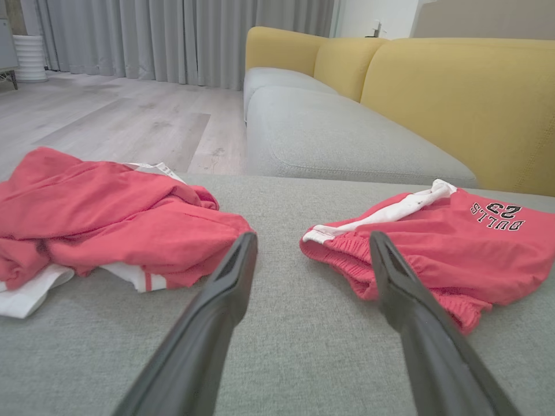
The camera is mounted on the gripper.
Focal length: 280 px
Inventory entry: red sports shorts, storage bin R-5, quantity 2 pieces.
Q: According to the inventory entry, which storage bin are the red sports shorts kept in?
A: Bin R-5
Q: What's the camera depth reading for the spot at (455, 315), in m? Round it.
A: ~0.17 m
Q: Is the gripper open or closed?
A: It is open
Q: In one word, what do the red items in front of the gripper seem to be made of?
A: Fabric
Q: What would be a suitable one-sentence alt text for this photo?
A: A gripper reaches toward two crumpled red and white garments on a grey cushioned surface, with a yellow-backed sofa behind.
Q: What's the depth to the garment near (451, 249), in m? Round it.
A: ~0.22 m
